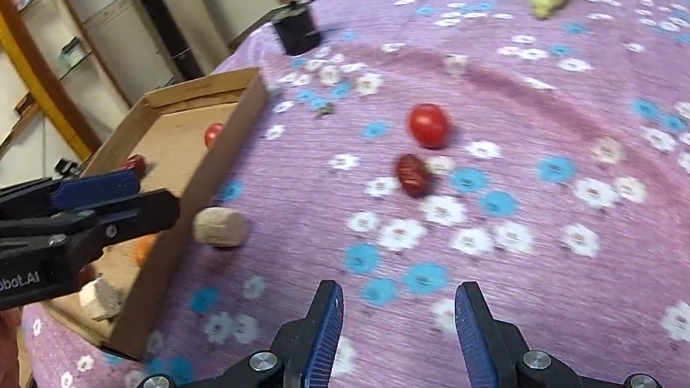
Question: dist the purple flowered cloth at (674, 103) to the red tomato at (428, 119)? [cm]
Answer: 21cm or so.

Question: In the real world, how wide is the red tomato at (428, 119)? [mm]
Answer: About 28mm, judging by the image.

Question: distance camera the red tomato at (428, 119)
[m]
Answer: 0.25m from the camera.

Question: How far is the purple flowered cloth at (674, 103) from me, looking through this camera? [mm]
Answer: It's 230mm away.

